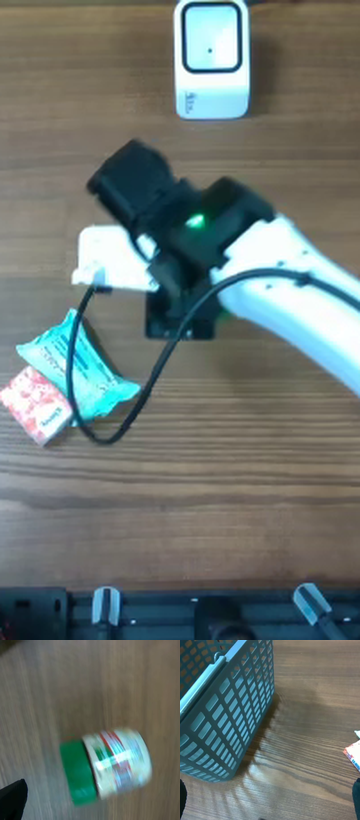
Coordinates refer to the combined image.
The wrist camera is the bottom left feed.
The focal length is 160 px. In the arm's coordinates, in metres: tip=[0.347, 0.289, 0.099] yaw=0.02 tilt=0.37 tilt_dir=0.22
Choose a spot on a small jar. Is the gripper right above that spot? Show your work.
Small jar: at (109, 768)
Where the gripper would land: (72, 728)
Error right in the picture ≈ 0.022 m
Error up in the picture ≈ -0.021 m
Picture right, in the arm's axes = (cos(yaw), sin(yaw)) = (cos(0.02), sin(0.02)) = (1.000, 0.020)
Picture up, in the arm's axes = (-sin(yaw), cos(yaw)) = (-0.020, 1.000)
Move = error right × picture right + error up × picture up = 0.022 × (1.000, 0.020) + (-0.021) × (-0.020, 1.000) = (0.022, -0.021) m
Goal = tip + move = (0.347, 0.289) + (0.022, -0.021) = (0.369, 0.268) m
Length of the move = √(0.022² + (-0.021)²) = 0.030 m
Lined up (within 0.02 m)? 0.030 ≥ 0.02, so no
